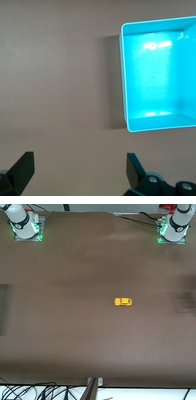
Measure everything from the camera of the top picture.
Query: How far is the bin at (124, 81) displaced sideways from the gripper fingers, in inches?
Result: right by 4.4 in
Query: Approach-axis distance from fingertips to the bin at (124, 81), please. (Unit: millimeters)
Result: 335 mm
